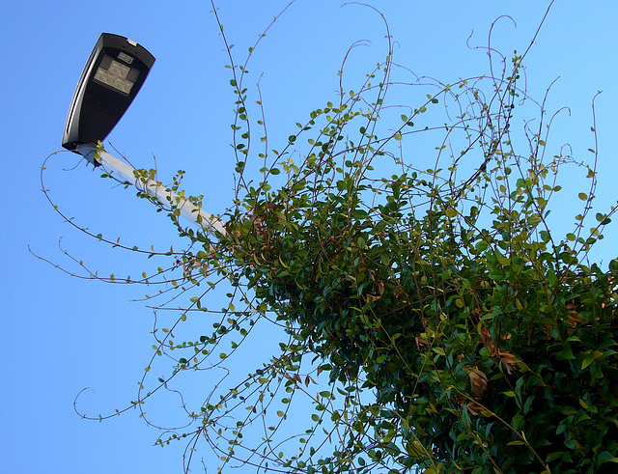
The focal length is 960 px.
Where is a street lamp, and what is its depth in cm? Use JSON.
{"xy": [108, 108], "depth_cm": 494.7}
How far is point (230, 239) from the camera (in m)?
3.853
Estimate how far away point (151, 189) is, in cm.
416.1
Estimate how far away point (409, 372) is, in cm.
350.1
